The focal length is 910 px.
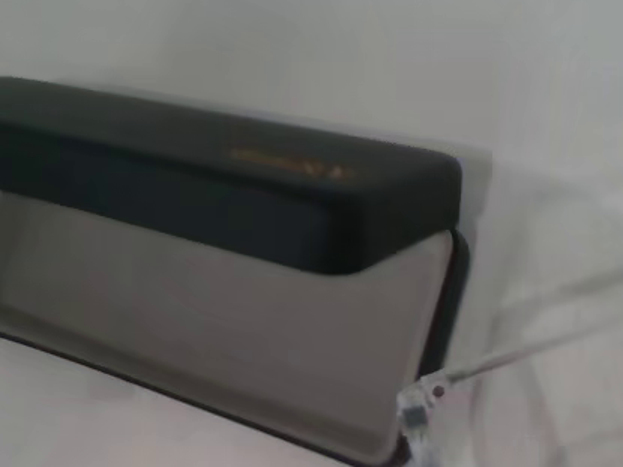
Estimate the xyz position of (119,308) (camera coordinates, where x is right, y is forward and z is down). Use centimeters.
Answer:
(-6.1, 28.7, 2.4)

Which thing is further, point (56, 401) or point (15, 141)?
point (56, 401)

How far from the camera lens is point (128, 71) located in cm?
30.7

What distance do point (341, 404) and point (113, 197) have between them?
0.09 metres

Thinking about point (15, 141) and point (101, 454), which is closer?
point (15, 141)

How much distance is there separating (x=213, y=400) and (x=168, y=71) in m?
0.11

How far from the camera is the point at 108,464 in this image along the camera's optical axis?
11.10 inches

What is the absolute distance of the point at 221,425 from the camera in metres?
0.27

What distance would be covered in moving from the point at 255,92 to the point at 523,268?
101 mm

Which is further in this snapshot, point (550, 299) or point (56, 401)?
point (56, 401)

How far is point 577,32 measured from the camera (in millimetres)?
245

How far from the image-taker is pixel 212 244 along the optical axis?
0.19 meters

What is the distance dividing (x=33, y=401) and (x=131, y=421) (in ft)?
0.13

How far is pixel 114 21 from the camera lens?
1.033 ft

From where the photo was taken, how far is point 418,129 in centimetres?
25.9

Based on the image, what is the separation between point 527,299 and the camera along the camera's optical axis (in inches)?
9.35

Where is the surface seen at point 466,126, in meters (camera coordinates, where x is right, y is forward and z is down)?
(0.043, 0.253, -0.030)

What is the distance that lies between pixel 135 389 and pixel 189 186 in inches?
4.34

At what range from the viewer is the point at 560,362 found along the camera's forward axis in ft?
0.76

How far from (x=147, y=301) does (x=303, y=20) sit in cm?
10.0

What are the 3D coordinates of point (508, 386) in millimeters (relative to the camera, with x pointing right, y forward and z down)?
(51, 237, 40)
